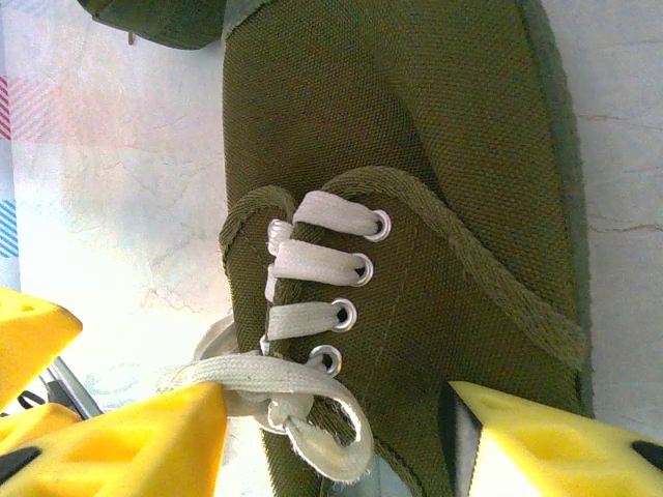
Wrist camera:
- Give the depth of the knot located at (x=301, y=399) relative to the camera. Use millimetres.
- 93 mm or so.
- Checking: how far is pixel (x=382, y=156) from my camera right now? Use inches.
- It's roughly 3.8 in from the lens.
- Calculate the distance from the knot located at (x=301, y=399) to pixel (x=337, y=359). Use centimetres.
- approx 1.2 cm
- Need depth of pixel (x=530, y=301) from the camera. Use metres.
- About 0.075 m.
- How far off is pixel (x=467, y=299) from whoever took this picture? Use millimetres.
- 84 mm or so.
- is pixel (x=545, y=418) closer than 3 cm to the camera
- No.
